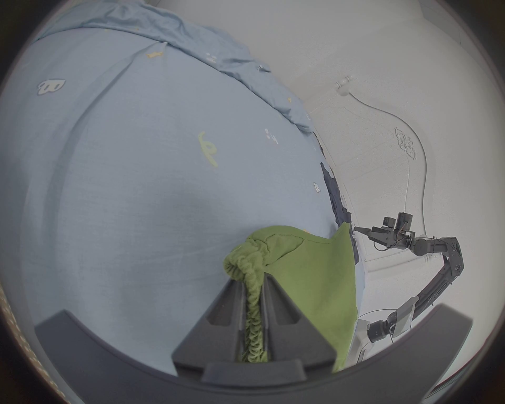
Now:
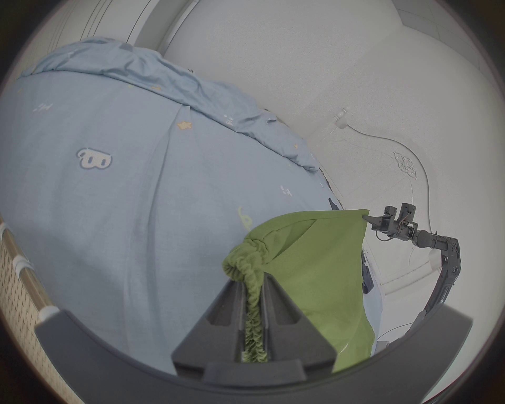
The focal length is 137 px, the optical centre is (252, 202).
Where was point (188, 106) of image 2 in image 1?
[164, 42]
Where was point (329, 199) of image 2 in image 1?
[321, 163]
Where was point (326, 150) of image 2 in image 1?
[323, 116]
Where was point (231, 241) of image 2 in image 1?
[178, 163]
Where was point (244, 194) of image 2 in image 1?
[211, 120]
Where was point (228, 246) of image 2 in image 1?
[171, 168]
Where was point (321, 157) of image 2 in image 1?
[316, 122]
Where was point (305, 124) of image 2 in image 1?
[304, 87]
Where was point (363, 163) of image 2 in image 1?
[361, 134]
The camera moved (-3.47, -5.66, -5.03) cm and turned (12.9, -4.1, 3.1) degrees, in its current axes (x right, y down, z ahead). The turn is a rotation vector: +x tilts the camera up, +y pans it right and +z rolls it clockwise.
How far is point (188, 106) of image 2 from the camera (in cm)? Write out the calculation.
In image 1: (164, 42)
Lens distortion: too large to triangulate
Estimated depth ≈ 30.2 cm
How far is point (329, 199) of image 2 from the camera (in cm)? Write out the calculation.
In image 1: (321, 163)
Lens distortion: too large to triangulate
Estimated depth ≈ 71.5 cm
